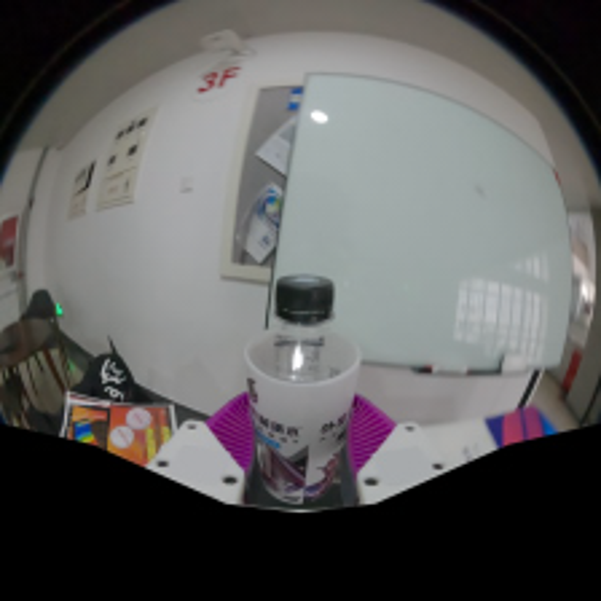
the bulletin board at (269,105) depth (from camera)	84 cm
